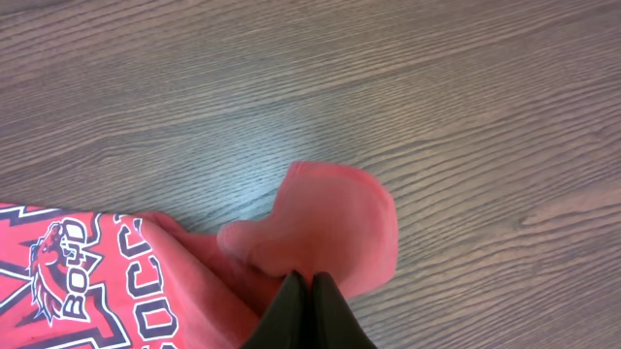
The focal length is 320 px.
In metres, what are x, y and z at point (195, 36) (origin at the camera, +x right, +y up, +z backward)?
(-0.119, 0.146, -0.334)

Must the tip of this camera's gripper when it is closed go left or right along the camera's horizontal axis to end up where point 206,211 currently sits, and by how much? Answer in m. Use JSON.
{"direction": "left", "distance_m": 0.100}

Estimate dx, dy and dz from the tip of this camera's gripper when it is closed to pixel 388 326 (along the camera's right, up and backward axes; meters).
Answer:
(0.082, -0.120, -0.221)

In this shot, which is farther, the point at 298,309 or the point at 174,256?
the point at 174,256

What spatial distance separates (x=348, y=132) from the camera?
0.338 m

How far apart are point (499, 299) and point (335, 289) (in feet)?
1.111

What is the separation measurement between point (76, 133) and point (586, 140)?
0.563 metres

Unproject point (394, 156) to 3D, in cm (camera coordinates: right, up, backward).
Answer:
(9.4, 1.8, -34.0)

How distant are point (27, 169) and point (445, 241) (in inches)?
16.71

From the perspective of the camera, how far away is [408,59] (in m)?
0.357

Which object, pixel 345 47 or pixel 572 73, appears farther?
pixel 572 73

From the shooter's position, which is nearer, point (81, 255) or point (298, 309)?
point (298, 309)

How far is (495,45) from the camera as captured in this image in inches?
14.68

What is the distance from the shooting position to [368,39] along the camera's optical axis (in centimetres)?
35.5

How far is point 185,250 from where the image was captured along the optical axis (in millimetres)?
294

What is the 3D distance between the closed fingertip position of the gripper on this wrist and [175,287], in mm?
238

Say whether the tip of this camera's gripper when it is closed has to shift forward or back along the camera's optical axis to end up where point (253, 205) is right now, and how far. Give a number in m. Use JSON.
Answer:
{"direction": "forward", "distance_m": 0.222}

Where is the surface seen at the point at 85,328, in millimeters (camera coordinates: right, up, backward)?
(-204, -143, -286)

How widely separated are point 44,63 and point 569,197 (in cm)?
58.3

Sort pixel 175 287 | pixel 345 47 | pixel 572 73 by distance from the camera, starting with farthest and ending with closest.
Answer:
pixel 572 73 → pixel 345 47 → pixel 175 287

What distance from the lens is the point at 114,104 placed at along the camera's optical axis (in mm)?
315

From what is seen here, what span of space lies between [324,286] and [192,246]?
0.251m

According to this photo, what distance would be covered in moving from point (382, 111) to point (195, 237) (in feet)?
0.771

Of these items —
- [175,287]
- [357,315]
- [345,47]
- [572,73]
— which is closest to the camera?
[175,287]

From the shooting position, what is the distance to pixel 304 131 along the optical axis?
0.333 meters

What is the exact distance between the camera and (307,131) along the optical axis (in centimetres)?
33.3

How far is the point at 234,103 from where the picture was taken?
0.329m
